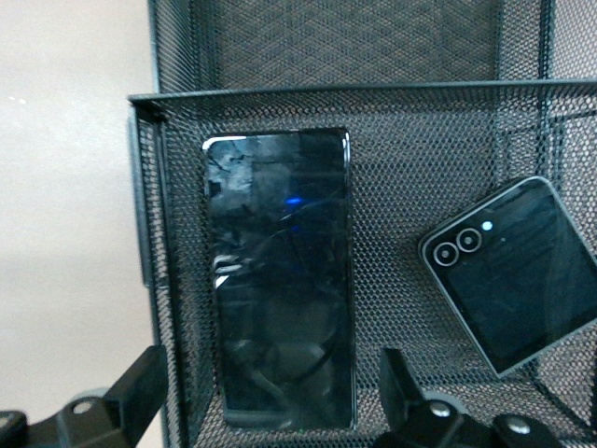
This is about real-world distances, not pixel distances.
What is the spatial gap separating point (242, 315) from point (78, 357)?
0.23m

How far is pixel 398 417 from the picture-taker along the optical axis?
0.12m

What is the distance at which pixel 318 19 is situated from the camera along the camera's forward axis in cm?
29.9

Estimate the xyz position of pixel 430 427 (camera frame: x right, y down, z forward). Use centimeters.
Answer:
(3.5, 5.5, 9.7)

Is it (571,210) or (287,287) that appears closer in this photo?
(287,287)

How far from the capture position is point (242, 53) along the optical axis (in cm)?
30.1

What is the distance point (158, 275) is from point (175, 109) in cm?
8.3

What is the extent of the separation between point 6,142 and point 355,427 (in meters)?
0.36

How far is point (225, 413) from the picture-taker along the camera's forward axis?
0.651ft

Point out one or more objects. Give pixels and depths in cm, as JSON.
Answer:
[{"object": "slim black slab", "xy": [281, 281], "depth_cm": 18.9}]

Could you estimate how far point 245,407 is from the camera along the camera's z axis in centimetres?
20.1

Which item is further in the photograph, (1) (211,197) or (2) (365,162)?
(2) (365,162)

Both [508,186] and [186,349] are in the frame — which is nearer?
[508,186]

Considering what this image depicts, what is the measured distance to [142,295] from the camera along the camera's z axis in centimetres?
32.6

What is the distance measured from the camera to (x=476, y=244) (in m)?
0.18

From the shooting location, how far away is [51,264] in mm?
323

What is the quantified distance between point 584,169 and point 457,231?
104 mm

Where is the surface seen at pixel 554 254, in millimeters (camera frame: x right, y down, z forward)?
(127, 14, 179)
